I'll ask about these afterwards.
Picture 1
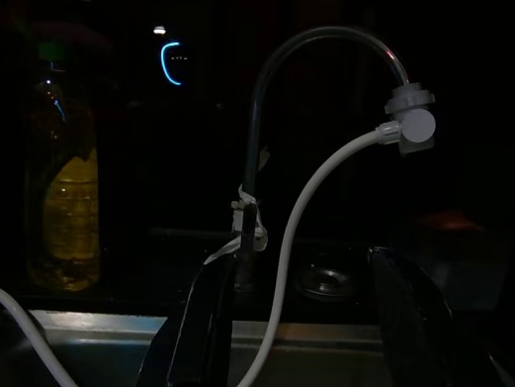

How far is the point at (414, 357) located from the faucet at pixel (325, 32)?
0.38 m
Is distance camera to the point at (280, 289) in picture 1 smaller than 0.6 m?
yes
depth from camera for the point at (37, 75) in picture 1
0.43 m
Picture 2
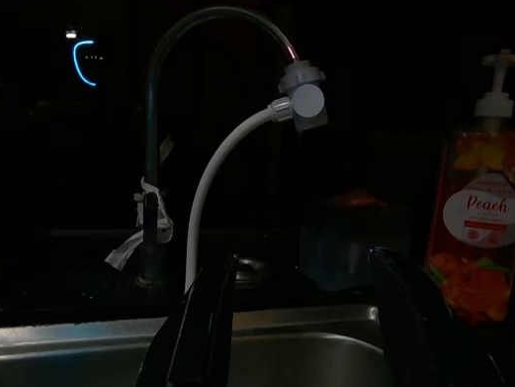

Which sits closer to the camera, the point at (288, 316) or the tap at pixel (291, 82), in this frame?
the tap at pixel (291, 82)
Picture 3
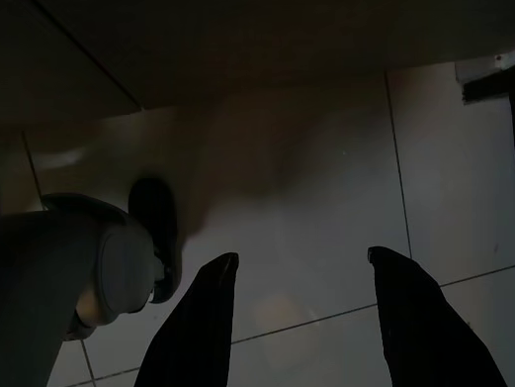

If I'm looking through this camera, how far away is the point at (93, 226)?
0.26 m
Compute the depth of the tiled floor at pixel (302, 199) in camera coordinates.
0.62 m
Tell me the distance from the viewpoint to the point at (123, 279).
0.29 m
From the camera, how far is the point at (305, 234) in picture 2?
0.54 m
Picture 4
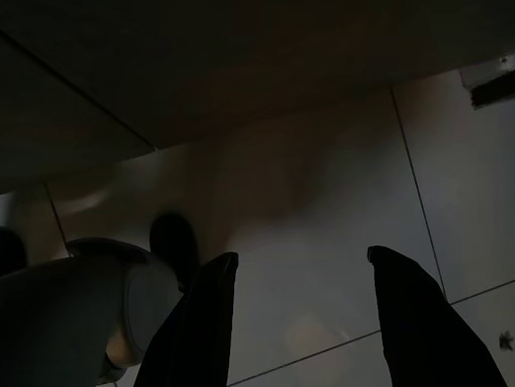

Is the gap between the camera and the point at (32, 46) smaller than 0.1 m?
no
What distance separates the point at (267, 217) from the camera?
0.61 m
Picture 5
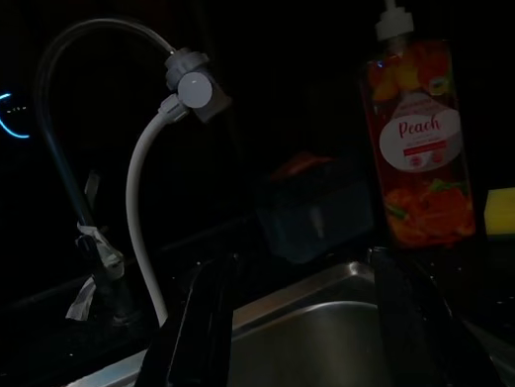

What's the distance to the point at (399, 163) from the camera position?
0.42 m
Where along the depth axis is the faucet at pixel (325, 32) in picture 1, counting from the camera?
0.40 m
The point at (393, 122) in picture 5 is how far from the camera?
0.41 m
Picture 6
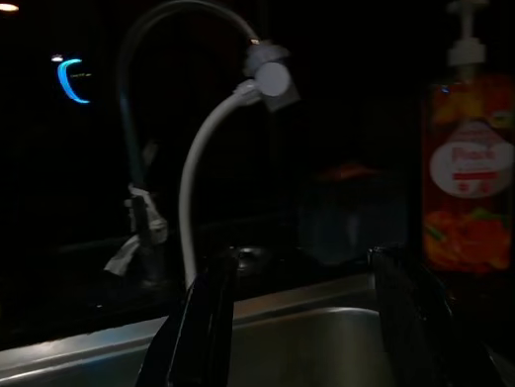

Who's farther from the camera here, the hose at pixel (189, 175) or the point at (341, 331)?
the point at (341, 331)
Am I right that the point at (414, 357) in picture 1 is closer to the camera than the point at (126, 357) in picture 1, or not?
yes
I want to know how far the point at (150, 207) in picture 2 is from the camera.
0.42 m
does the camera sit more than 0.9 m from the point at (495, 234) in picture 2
no
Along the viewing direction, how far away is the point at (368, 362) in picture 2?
0.44 m
